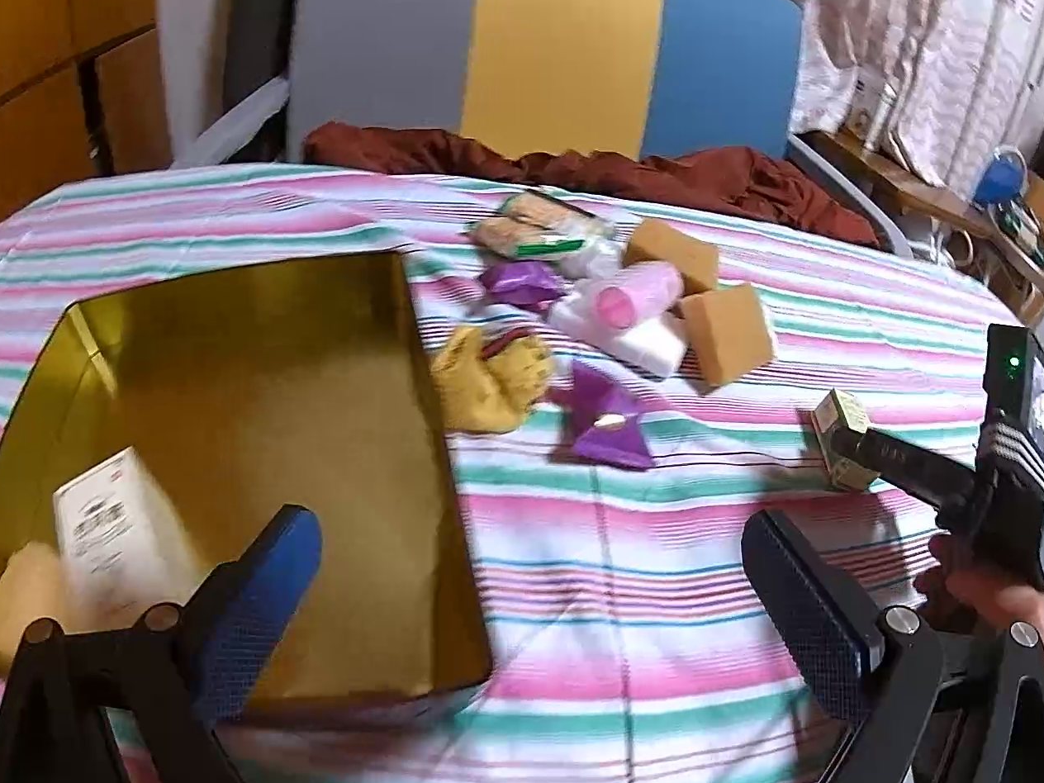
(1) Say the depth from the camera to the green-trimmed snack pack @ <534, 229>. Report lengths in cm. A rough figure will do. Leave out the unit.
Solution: 40
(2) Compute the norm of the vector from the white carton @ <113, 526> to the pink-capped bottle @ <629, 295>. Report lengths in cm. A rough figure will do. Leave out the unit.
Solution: 32
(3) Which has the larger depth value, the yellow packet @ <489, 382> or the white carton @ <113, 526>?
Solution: yellow packet
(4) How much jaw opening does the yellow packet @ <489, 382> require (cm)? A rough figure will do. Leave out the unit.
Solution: 7
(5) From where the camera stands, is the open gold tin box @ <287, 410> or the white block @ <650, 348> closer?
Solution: open gold tin box
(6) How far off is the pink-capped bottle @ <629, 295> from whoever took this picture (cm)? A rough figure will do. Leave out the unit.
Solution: 32
